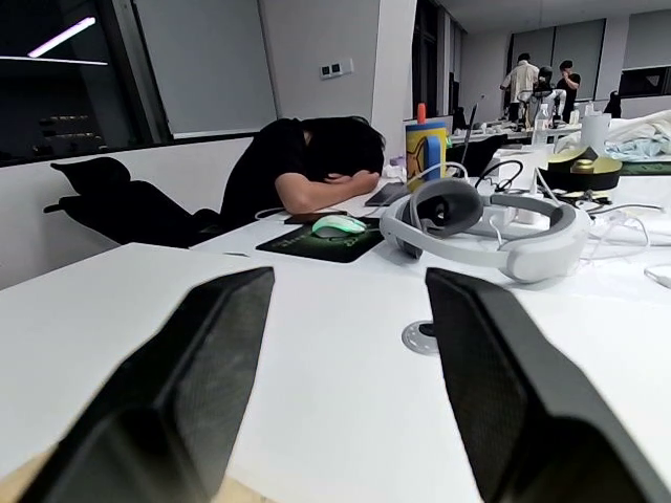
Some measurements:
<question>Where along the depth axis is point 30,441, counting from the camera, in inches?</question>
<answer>About 10.1 inches.</answer>
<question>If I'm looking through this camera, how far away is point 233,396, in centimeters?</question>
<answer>About 7.3 centimeters.</answer>
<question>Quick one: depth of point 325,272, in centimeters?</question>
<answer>About 51.6 centimeters.</answer>
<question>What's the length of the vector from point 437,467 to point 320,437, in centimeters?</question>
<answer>About 8.4 centimeters.</answer>
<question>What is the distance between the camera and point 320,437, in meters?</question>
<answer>About 0.238 meters.</answer>
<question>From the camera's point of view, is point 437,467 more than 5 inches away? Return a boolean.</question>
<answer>True</answer>
